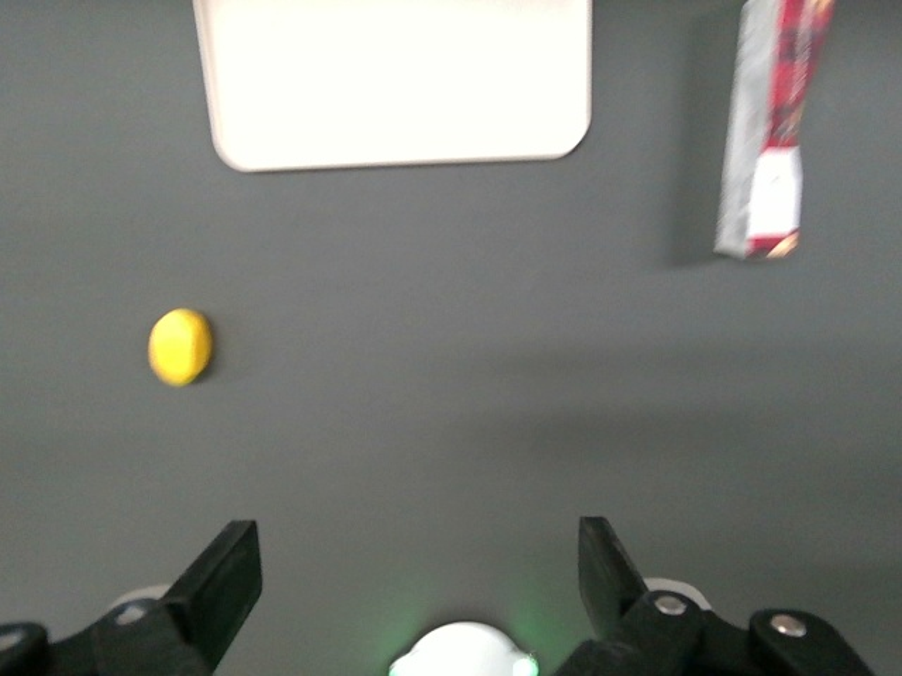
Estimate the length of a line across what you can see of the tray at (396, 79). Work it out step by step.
True span ≈ 38.5 cm
Edge pixels: (205, 85), (591, 85)
Span in the image = 591 - 205 = 386 px
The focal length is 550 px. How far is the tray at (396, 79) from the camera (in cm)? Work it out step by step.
Distance = focal length · true span / span in the image = 550 · 38.5 / 386 = 54.9 cm
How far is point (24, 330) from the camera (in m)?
0.599
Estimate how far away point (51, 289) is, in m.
0.587
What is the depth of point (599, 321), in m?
0.587
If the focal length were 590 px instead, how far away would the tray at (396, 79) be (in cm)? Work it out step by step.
Distance = focal length · true span / span in the image = 590 · 38.5 / 386 = 58.8 cm
